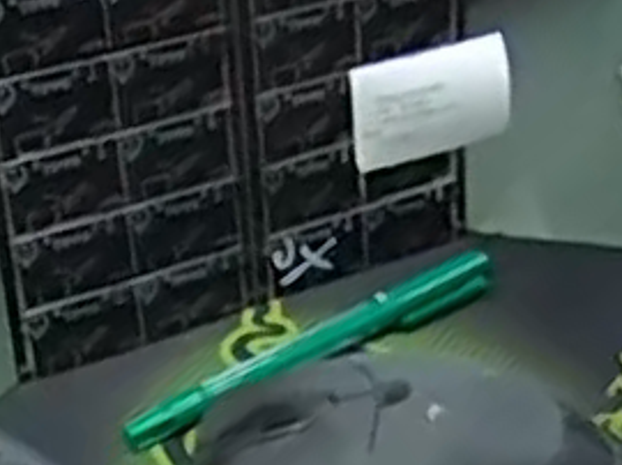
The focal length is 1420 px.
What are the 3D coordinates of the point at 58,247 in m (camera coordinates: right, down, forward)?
(-0.074, 0.004, 0.410)

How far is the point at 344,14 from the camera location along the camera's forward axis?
43.5cm

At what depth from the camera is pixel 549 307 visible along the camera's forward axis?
0.455 m

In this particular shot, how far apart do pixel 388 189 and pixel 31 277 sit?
0.127 meters

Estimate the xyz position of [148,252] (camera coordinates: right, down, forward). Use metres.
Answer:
(-0.049, 0.006, 0.428)

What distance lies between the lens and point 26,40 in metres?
0.383

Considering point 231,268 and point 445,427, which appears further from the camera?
point 231,268

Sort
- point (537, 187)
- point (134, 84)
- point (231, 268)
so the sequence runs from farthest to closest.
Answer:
point (537, 187)
point (231, 268)
point (134, 84)

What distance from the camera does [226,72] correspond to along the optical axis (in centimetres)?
42.1

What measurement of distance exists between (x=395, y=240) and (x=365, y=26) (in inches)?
3.02

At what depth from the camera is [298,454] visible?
0.362 meters

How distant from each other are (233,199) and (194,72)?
0.145 ft

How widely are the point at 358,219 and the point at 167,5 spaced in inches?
4.17

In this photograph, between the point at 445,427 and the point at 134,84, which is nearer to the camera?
the point at 445,427

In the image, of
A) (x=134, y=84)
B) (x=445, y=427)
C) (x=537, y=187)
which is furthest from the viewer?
(x=537, y=187)

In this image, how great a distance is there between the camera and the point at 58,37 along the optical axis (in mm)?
387

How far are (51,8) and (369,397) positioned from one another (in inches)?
5.34

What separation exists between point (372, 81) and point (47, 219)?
11.3 cm

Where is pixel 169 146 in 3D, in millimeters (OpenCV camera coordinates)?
(-42, -26, 420)

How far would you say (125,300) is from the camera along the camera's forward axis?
429mm

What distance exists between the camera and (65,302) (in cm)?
41.8

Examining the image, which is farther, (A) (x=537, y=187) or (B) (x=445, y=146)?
(A) (x=537, y=187)

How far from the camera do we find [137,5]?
1.302 feet
